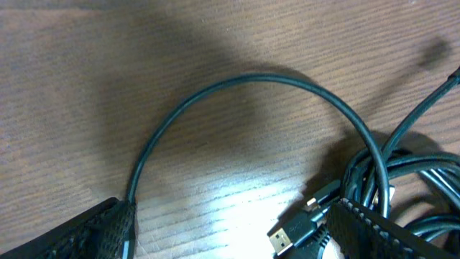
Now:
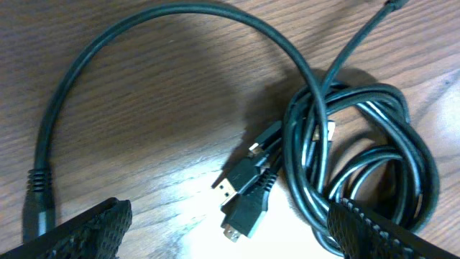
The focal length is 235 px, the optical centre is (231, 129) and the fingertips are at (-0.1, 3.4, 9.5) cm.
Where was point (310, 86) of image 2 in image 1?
[371, 151]
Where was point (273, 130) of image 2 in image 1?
[332, 188]
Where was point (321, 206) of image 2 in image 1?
out of view
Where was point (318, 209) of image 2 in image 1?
out of view
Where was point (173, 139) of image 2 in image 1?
[237, 187]
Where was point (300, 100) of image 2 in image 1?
[360, 163]
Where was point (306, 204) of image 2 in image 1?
out of view
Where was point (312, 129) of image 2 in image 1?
[372, 193]
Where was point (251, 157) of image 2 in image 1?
[308, 212]
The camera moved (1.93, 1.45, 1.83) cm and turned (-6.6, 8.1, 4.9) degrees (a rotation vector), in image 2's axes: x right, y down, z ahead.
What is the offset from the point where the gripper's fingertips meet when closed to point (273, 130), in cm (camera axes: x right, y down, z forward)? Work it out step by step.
Same point in image 1: (332, 188)
Lens distortion: small, but the shift is too small to rely on once the turn is undone
Depth by eye ≈ 14.0 cm
Right of the camera = (x - centre x) · depth / focal length = (273 - 231) · 14.0 / 235 = 2.5 cm
Down from the camera = (y - centre y) · depth / focal length = (130 - 129) · 14.0 / 235 = 0.1 cm
Offset = (right, down, depth) - fingertips = (2.5, 0.1, 14.0) - (-0.1, 3.4, 9.5) = (2.6, -3.3, 4.5) cm
Between the fingers? no
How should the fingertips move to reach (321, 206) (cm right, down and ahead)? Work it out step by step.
Same point in image 1: out of view, so can't triangulate
Depth by eye ≈ 13.3 cm
Right of the camera = (x - centre x) · depth / focal length = (321 - 231) · 13.3 / 235 = 5.1 cm
Down from the camera = (y - centre y) · depth / focal length = (206 - 129) · 13.3 / 235 = 4.4 cm
Offset = (right, down, depth) - fingertips = (5.1, 4.4, 13.3) - (-0.1, 3.4, 9.5) = (5.2, 1.0, 3.8) cm
Between the fingers? no
